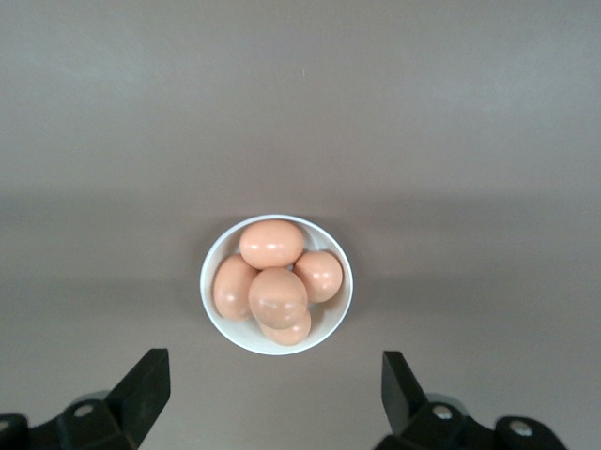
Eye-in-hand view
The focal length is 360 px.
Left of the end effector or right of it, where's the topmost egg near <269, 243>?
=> Left
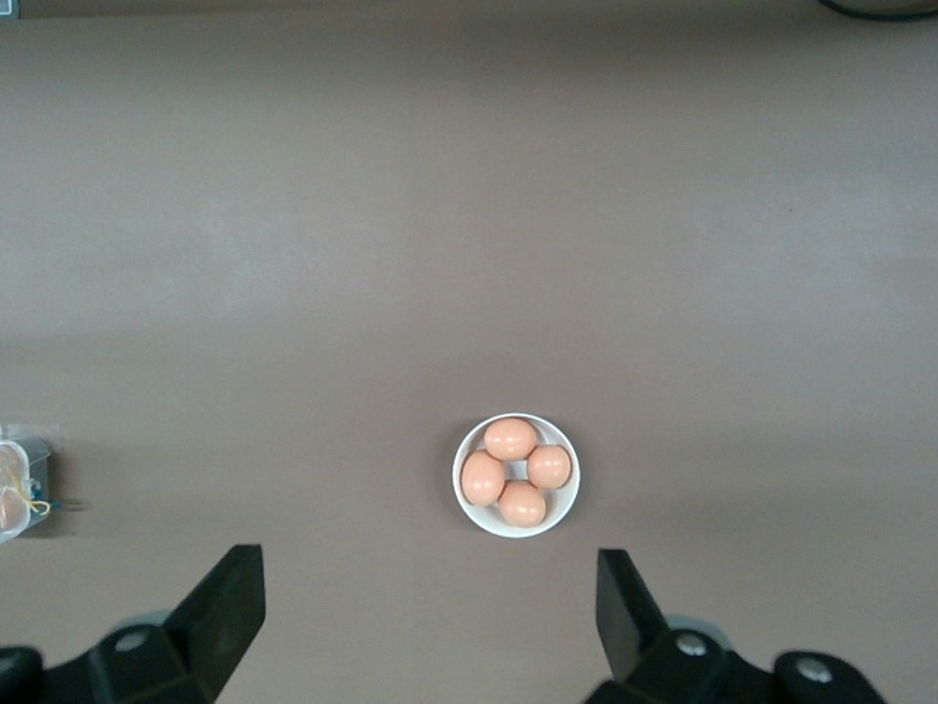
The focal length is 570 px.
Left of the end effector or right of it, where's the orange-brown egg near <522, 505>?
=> Right
